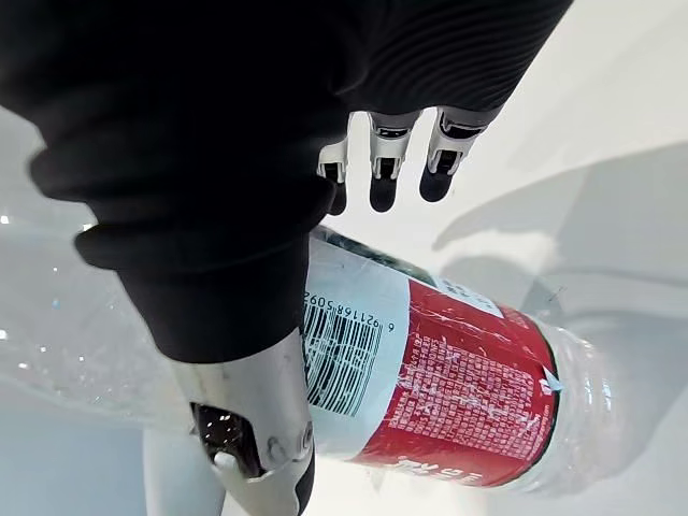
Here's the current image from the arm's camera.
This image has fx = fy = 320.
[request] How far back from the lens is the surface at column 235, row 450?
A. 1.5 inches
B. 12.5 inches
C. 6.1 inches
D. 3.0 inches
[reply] D
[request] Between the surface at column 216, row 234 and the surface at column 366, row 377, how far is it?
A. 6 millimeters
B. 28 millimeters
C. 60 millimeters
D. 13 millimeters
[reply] C
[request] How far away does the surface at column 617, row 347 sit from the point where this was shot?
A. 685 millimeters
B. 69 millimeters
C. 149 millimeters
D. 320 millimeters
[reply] C
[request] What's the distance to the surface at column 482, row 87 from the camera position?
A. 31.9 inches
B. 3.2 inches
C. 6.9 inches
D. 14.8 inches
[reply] B
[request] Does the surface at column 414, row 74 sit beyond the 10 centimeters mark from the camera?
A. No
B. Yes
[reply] A
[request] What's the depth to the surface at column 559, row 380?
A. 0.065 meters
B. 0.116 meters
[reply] B
